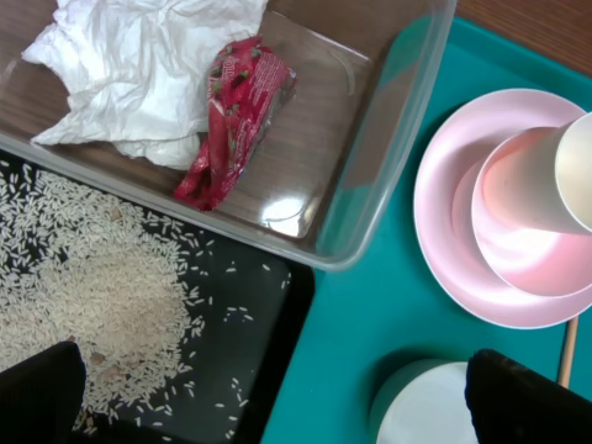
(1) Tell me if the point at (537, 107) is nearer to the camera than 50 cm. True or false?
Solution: True.
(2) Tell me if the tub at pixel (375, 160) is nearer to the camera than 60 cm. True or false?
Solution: True.
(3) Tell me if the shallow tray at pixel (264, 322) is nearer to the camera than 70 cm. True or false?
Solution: True.
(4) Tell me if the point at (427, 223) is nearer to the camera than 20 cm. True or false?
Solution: False.
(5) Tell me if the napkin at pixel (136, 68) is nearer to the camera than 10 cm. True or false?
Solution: False.
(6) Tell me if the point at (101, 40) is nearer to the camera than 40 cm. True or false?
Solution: True.
